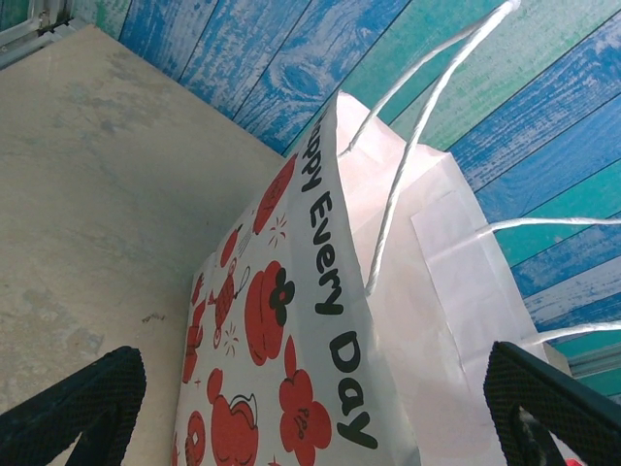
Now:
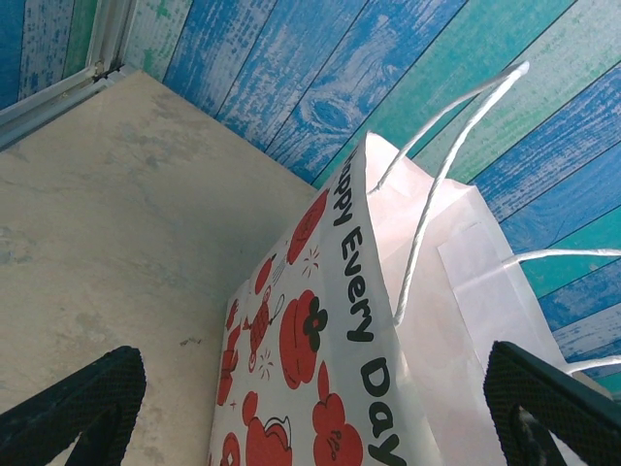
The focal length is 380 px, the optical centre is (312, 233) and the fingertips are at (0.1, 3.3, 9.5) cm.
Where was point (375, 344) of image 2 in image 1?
[345, 316]
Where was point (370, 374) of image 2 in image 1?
[339, 348]
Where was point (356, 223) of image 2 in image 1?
[326, 188]
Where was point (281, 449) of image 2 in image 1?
[247, 428]
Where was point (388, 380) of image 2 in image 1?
[359, 354]
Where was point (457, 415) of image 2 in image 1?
[427, 386]
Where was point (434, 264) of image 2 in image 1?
[406, 235]
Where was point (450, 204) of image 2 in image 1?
[425, 172]
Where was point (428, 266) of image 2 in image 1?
[400, 237]
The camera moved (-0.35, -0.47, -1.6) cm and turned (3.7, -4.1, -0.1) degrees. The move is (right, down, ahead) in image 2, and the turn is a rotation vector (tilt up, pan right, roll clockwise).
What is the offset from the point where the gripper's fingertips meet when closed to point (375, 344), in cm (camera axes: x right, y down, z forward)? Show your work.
In image 1: (345, 316)
Lens distortion: small
With the camera's turn undone = (345, 316) rotated by (-3.7, 4.1, 0.1) degrees = (373, 343)
Parallax in x = 373 - 375 = -2 px, too small to triangulate
Depth ≈ 16.6 cm
Right of the camera = (x - centre x) * depth / focal length = (375 - 312) * 16.6 / 380 = 2.8 cm
Down from the camera = (y - centre y) * depth / focal length = (344 - 233) * 16.6 / 380 = 4.8 cm
Offset = (right, down, depth) - fingertips = (2.8, 4.8, 16.6) - (0.1, 3.3, 9.5) = (2.7, 1.5, 7.1) cm
Is that point where the fingertips would close? no
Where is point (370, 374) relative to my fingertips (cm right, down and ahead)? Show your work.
In image 1: (339, 348)
Lens distortion: small
With the camera's turn undone = (339, 348) rotated by (-3.7, 4.1, 0.1) degrees = (367, 376)
Parallax in x = 367 - 370 = -3 px, too small to triangulate
Depth ≈ 16.4 cm
Right of the camera = (x - centre x) * depth / focal length = (370 - 312) * 16.4 / 380 = 2.5 cm
Down from the camera = (y - centre y) * depth / focal length = (374 - 233) * 16.4 / 380 = 6.1 cm
Offset = (right, down, depth) - fingertips = (2.5, 6.1, 16.4) - (0.1, 3.3, 9.5) = (2.4, 2.8, 6.9) cm
Is that point where the fingertips would close? no
